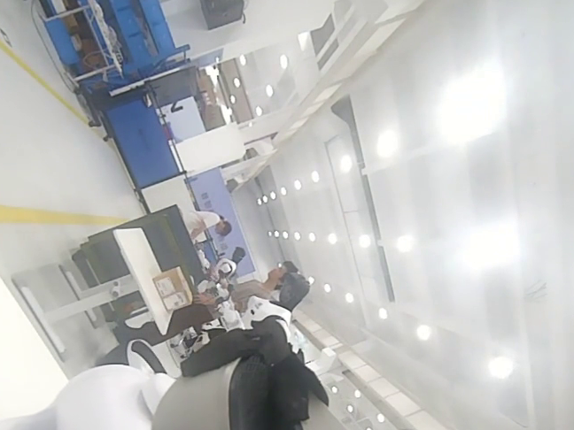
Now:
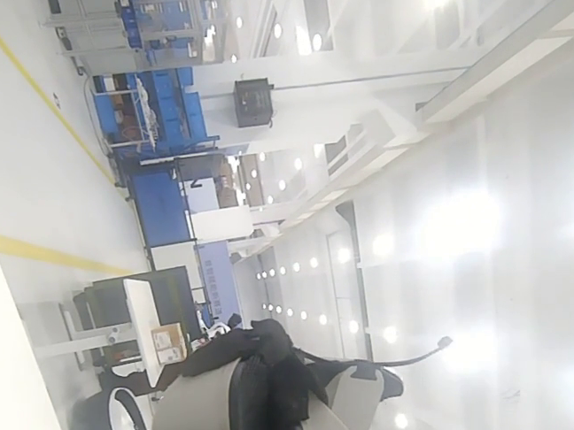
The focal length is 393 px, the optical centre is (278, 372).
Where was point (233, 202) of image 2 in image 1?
[219, 120]
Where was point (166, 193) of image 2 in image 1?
[144, 124]
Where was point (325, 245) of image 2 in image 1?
[325, 154]
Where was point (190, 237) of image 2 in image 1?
[180, 170]
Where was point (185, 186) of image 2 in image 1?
[165, 111]
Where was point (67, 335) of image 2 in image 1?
[74, 296]
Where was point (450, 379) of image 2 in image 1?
[471, 281]
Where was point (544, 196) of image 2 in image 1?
[565, 51]
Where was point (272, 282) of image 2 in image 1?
[274, 206]
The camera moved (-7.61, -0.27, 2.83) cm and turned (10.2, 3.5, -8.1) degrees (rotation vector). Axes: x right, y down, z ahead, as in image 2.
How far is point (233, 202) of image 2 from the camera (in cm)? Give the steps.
In image 1: (219, 120)
Lens distortion: small
Corrected for the turn = (219, 120) rotated by (-10.2, -3.5, 8.1) degrees = (229, 201)
Shift in x = 229 - 233 = -4 px, too small to triangulate
Depth by eye ≈ 640.1 cm
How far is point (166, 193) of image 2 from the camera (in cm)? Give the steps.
In image 1: (144, 124)
Lens distortion: small
Corrected for the turn = (144, 124) rotated by (-10.2, -3.5, 8.1) degrees = (160, 193)
Shift in x = 160 - 166 = -6 px, too small to triangulate
Depth by eye ≈ 614.4 cm
